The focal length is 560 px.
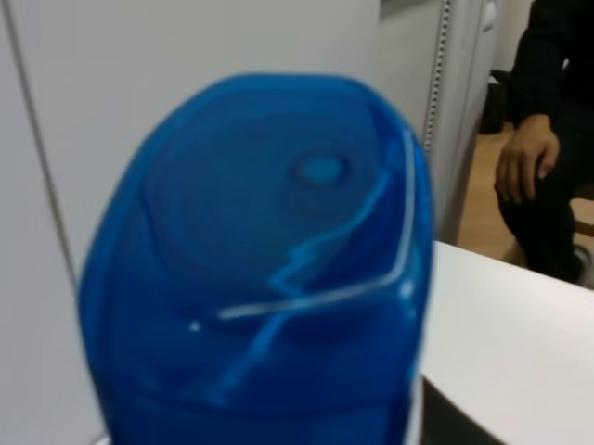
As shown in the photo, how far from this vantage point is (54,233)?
34.9 centimetres

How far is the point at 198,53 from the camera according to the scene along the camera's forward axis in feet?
1.397

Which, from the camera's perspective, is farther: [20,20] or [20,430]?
[20,430]

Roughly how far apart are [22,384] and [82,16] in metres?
0.233

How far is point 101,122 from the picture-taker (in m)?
0.356

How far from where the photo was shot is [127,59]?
36.6 centimetres

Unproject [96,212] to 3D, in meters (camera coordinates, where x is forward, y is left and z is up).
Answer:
(0.375, 0.137, 0.008)

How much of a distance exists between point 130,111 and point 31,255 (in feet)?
0.365

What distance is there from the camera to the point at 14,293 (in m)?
0.338

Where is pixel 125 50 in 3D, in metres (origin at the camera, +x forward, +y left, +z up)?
(0.363, 0.113, 0.112)

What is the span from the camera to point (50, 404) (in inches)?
15.57

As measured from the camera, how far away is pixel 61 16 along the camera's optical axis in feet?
1.019

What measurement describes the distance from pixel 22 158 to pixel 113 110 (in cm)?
7.0

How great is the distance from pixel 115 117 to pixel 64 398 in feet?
0.664

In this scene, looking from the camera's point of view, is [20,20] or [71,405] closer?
[20,20]

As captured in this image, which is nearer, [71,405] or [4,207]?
[4,207]

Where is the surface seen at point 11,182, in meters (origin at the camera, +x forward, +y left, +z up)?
(0.312, 0.160, 0.023)

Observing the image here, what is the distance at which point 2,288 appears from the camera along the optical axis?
1.080 feet

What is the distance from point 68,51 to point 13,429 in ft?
0.814

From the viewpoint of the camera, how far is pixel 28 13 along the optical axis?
29.1 centimetres

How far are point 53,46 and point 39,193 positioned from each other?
0.083m
